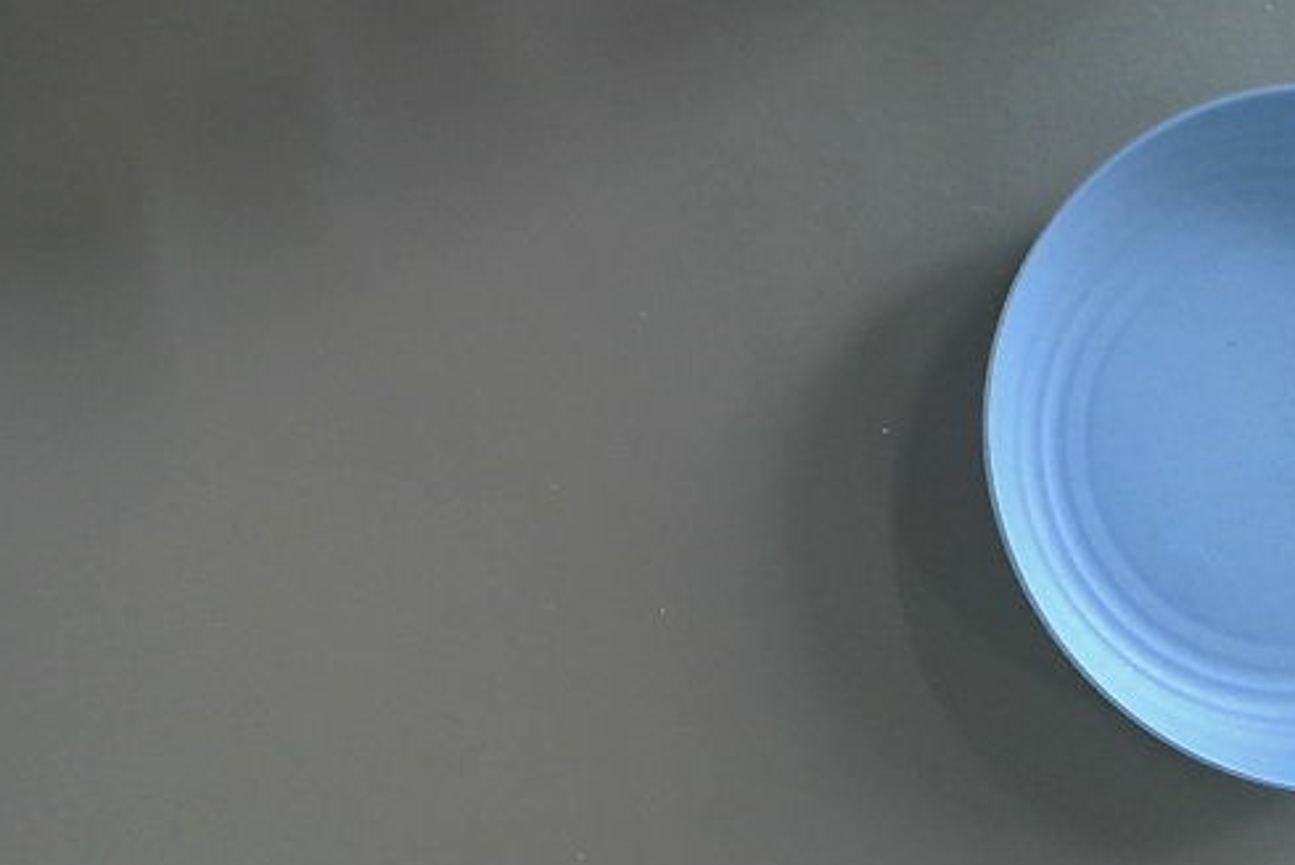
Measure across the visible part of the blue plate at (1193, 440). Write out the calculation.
True span ≈ 19.3 cm
Opposite edges: (1154, 128), (1154, 734)
Apparent span = 734 - 128 = 606 px
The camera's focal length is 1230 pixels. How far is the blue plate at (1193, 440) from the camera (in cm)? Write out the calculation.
Depth = focal length * true span / apparent span = 1230 * 19.3 / 606 = 39.2 cm
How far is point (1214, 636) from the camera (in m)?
0.401
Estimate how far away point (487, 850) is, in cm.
40.1
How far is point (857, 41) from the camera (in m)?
0.417
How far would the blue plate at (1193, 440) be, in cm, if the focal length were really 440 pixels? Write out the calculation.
Depth = focal length * true span / apparent span = 440 * 19.3 / 606 = 14.0 cm
